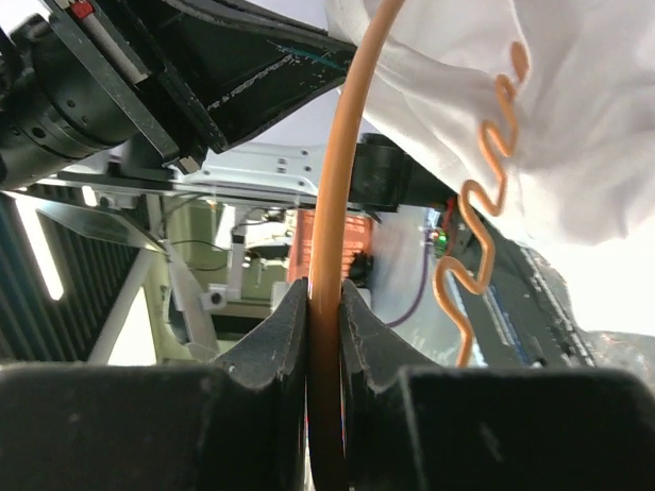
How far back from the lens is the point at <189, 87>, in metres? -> approximately 0.187 m
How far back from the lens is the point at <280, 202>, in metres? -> approximately 0.867 m
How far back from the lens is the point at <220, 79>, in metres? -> approximately 0.196 m
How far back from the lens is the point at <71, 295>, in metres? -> approximately 3.779 m
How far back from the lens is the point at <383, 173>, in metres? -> approximately 0.469 m
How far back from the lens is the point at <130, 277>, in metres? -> approximately 4.598 m
